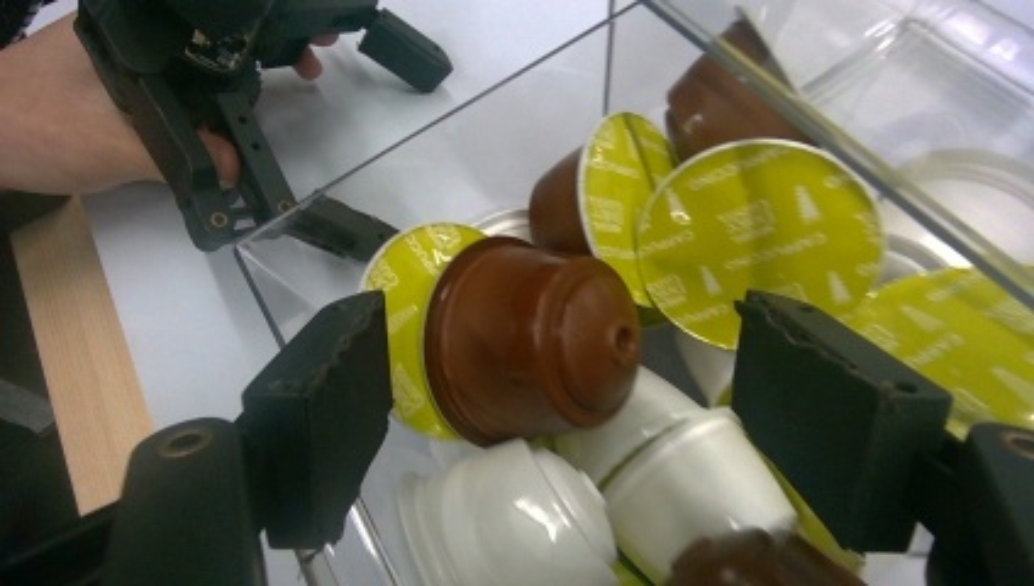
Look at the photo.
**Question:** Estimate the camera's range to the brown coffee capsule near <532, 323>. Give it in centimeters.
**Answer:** 10.4

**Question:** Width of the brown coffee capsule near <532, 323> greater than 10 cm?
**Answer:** nope

